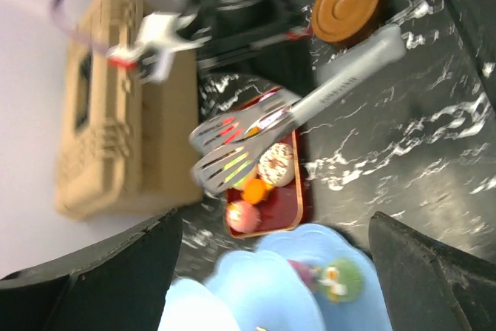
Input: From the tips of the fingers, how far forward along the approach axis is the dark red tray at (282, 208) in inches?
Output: Approx. 8.3 inches
